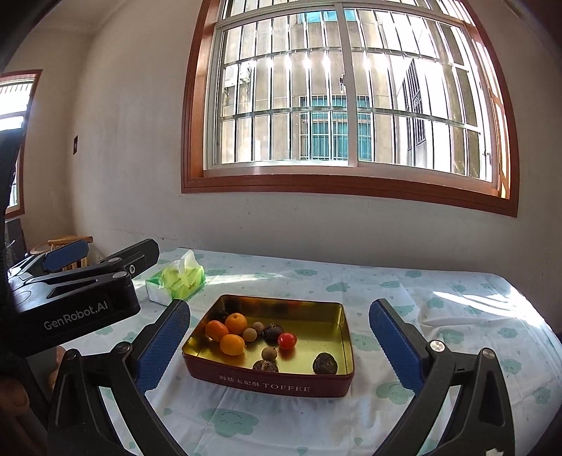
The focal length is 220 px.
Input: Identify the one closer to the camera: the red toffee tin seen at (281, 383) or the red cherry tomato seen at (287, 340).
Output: The red toffee tin, by the look of it.
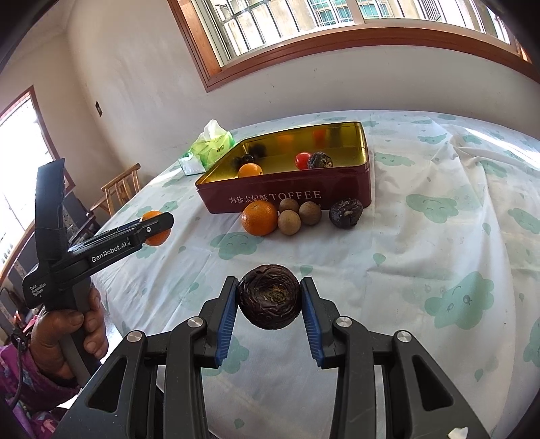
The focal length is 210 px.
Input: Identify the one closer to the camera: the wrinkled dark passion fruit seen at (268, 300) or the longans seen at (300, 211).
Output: The wrinkled dark passion fruit, by the look of it.
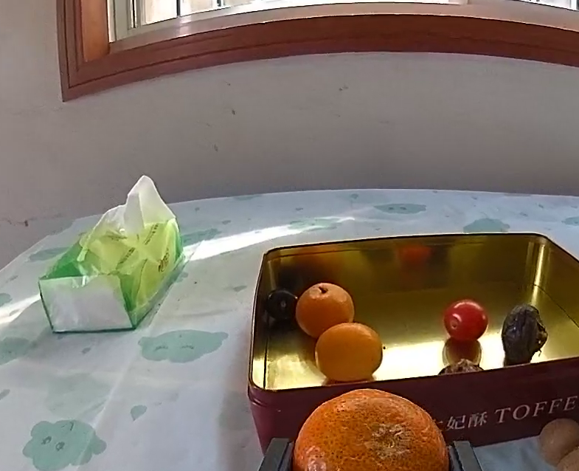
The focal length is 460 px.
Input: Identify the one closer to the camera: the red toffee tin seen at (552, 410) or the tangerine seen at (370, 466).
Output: The tangerine, by the look of it.
